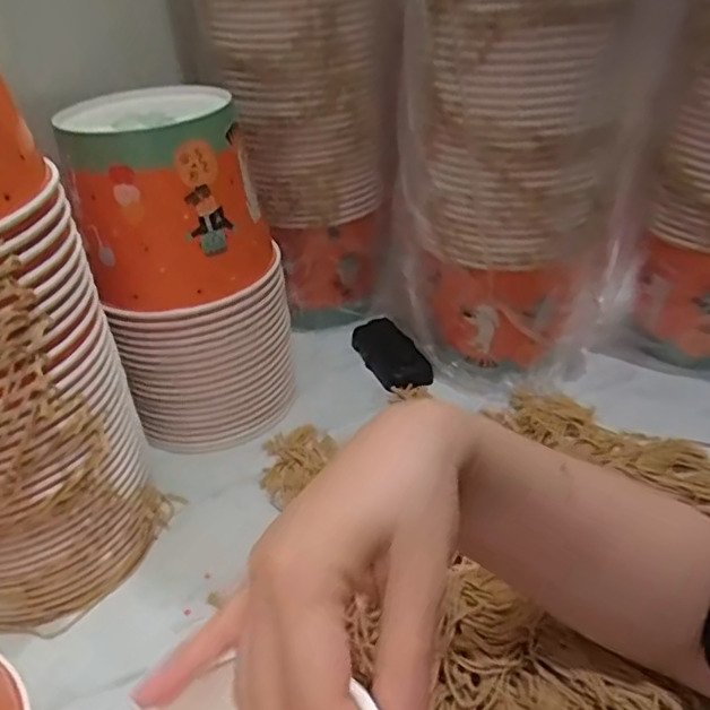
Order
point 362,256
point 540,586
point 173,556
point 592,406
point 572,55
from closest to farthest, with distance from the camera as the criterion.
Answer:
point 540,586, point 572,55, point 173,556, point 592,406, point 362,256

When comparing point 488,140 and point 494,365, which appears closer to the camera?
point 488,140

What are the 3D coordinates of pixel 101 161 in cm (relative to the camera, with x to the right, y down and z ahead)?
(-17.3, -13.2, 44.0)

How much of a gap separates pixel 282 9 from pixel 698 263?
1.345 feet

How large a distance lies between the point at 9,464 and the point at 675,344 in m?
0.564

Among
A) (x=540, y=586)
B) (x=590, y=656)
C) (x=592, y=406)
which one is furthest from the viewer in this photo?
(x=592, y=406)

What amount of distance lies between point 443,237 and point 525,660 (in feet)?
1.074

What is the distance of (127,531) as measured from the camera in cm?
46.2

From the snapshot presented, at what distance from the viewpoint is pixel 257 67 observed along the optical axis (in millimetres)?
550

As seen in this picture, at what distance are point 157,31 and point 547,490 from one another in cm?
57.6

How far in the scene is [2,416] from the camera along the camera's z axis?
1.174ft

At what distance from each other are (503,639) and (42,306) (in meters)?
0.322

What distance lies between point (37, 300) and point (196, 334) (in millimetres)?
161

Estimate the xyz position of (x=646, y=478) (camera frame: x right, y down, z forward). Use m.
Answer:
(0.224, 0.095, 0.497)

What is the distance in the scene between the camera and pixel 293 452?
0.547 meters

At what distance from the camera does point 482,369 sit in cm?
61.7

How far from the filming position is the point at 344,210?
62.9 cm

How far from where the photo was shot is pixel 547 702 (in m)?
0.341

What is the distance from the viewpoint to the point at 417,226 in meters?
0.555

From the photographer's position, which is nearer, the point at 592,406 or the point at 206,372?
the point at 206,372

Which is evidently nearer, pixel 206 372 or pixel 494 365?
pixel 206 372

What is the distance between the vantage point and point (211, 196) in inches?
18.48

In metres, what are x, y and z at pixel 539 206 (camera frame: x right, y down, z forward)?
(0.144, -0.116, 0.503)
